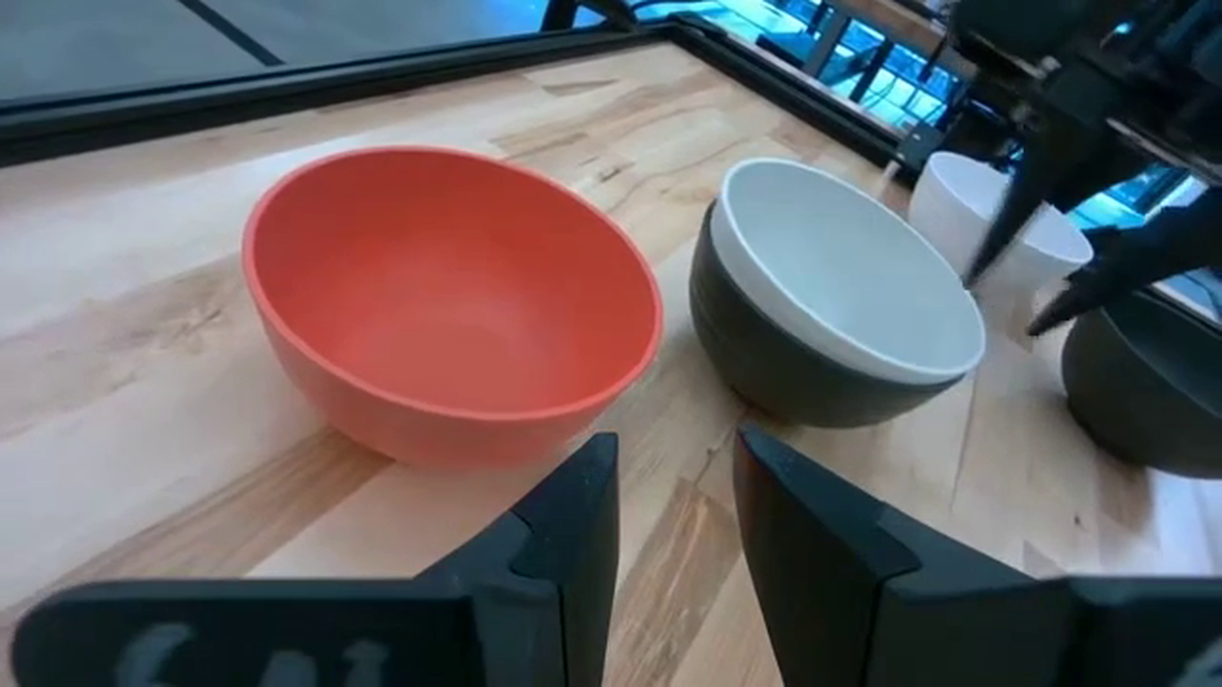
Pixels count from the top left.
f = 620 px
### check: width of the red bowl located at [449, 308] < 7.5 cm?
No.

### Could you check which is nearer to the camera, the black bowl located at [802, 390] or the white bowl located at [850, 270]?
black bowl

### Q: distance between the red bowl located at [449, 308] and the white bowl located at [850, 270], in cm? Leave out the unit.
23.2

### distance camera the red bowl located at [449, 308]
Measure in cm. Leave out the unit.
29.1

